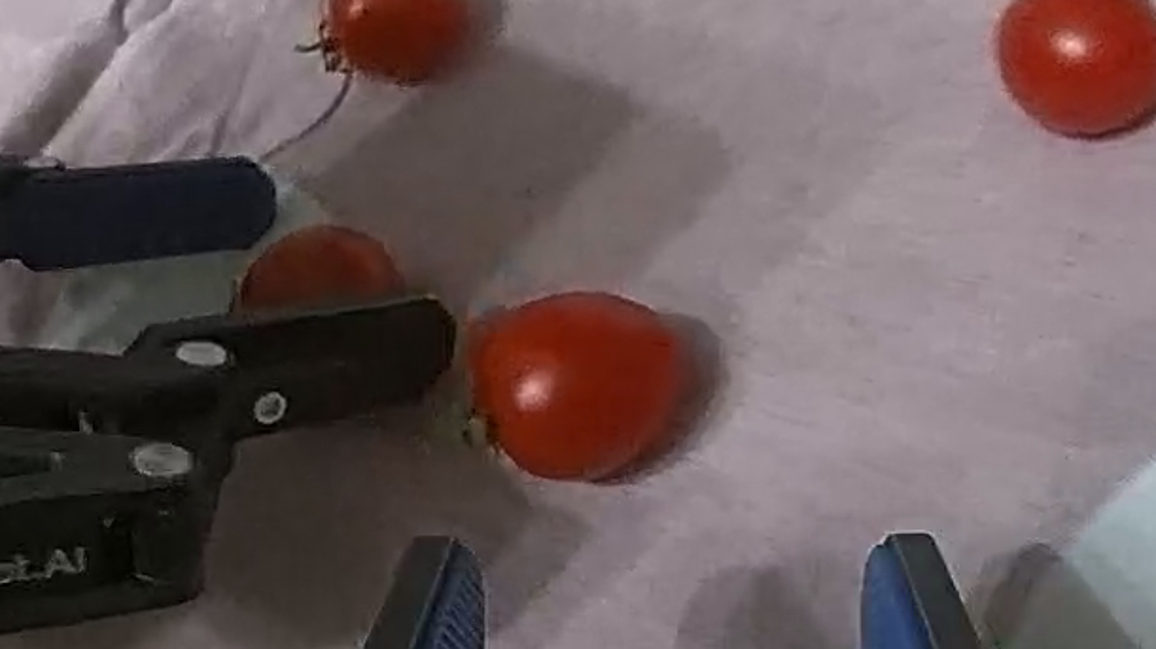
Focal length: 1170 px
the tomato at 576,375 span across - 3.1 cm.
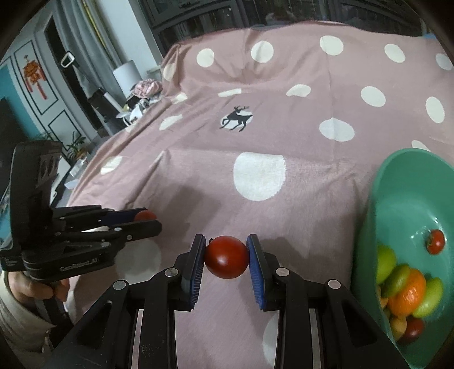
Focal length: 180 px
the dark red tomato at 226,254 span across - 2.8 cm.
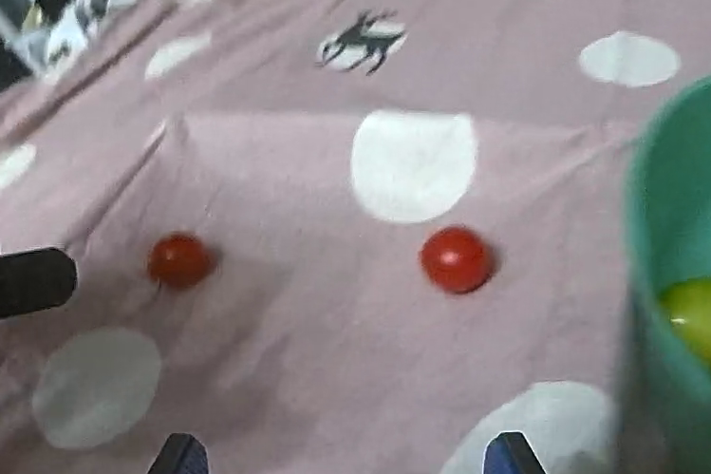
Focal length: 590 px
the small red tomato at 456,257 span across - 2.8 cm.
